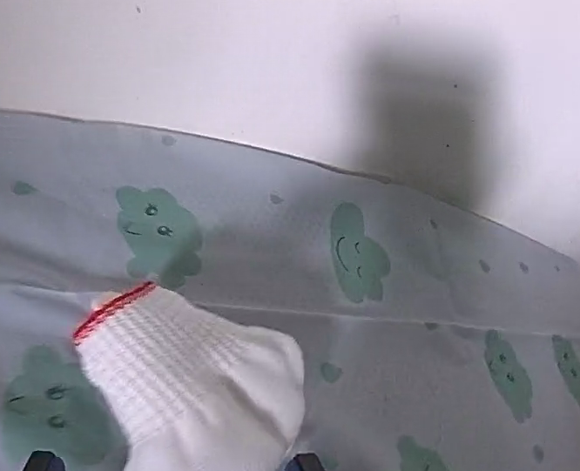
[request] For the point at (x=205, y=70) and the point at (x=200, y=362), whose distance to the camera is larger? Answer in JSON.
[reply] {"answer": "point at (x=205, y=70)"}
[request] I'm trying to tell which is farther from the camera, the point at (x=4, y=187) or the point at (x=380, y=318). Answer in JSON.
[reply] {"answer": "point at (x=380, y=318)"}
[request] What's the distance from my viewpoint to the point at (x=37, y=57) (inches)? Answer in JSON.
[reply] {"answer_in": 10.3}
[request] Between the point at (x=380, y=318) and the point at (x=205, y=70), how far is it (inches)? Answer in JSON.
[reply] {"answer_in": 6.7}
[request] whether the point at (x=545, y=104) is farther from the viewer than the point at (x=37, y=33)
Answer in JSON.
[reply] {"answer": true}
[request] How far is the point at (x=4, y=187) located from the point at (x=37, y=33) (inches)? Answer in JSON.
[reply] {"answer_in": 3.5}
